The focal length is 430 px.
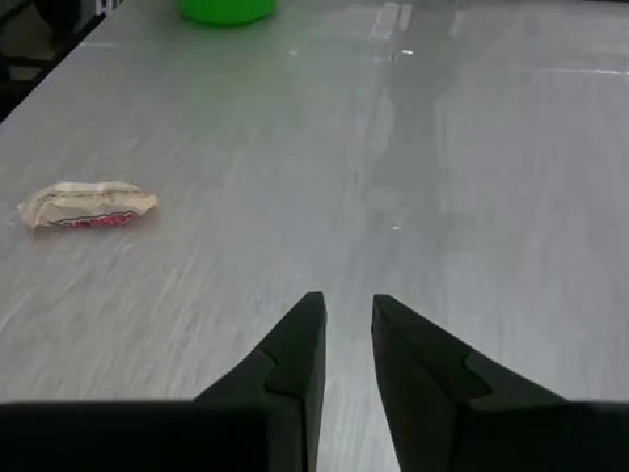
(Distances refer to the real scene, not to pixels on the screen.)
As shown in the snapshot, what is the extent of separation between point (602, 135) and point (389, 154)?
0.173 meters

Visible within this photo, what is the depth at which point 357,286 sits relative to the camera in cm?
24.4

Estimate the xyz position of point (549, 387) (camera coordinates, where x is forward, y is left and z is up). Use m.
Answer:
(0.210, -0.116, -0.075)

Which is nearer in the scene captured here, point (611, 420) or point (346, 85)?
point (611, 420)

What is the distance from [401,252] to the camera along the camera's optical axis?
0.851 feet

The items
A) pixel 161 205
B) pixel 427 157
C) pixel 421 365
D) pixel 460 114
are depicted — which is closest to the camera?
pixel 421 365

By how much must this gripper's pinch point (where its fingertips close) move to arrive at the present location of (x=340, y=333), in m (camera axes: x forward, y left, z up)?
(0.116, -0.004, -0.033)

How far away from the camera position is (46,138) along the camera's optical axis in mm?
318

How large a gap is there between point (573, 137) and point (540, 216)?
100 millimetres

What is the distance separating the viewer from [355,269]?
0.251 metres

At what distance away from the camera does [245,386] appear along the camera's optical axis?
0.200 feet

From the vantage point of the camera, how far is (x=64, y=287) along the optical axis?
23.9 cm

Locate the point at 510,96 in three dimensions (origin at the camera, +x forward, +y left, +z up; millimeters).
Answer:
(367, -168, 120)

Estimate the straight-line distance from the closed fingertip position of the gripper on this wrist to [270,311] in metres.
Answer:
0.130

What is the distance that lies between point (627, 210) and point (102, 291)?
0.336m

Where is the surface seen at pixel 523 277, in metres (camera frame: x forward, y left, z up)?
(0.250, -0.123, -0.024)

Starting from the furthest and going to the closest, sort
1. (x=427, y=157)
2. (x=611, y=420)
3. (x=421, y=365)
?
(x=427, y=157) > (x=421, y=365) > (x=611, y=420)

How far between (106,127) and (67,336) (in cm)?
17.7

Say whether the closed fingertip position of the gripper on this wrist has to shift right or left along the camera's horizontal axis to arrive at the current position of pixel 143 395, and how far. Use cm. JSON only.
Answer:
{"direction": "left", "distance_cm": 9.2}

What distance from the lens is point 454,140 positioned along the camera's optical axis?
12.88 inches

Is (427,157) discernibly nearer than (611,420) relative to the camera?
No

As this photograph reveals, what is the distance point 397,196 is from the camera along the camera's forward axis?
0.289 meters

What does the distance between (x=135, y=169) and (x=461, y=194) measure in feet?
0.747

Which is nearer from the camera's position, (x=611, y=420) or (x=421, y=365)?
(x=611, y=420)

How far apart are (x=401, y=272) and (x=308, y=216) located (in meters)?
0.069

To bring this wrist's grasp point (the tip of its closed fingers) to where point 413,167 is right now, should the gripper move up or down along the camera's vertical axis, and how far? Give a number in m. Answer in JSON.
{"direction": "up", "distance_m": 0.068}

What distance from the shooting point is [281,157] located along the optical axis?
1.018ft
